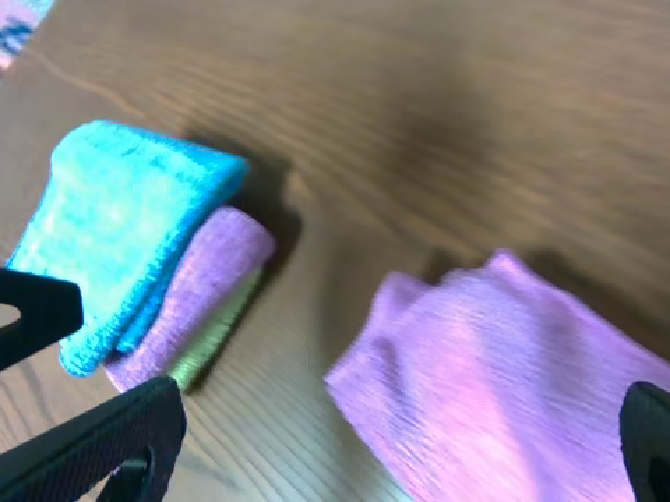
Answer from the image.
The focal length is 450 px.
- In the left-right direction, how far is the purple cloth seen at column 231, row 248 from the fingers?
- 104 mm left
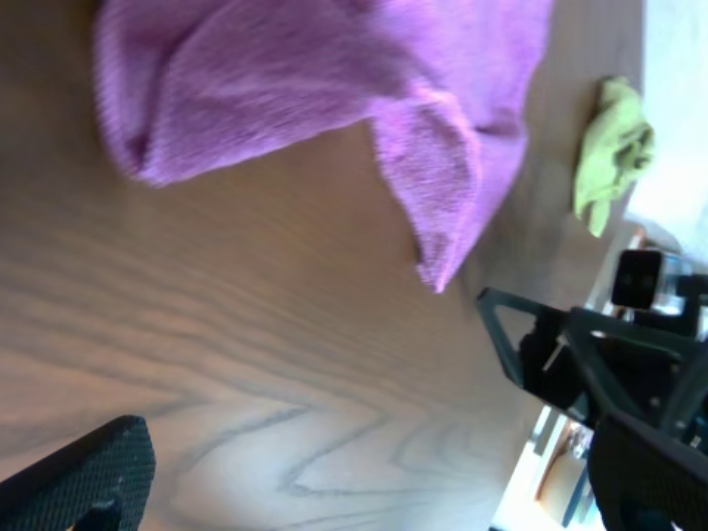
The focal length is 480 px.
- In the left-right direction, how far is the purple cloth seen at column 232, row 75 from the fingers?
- 36 mm left
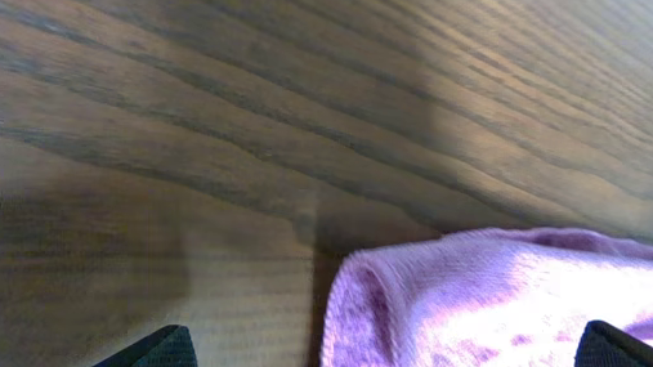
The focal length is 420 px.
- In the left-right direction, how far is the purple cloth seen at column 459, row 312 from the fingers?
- 28 mm right
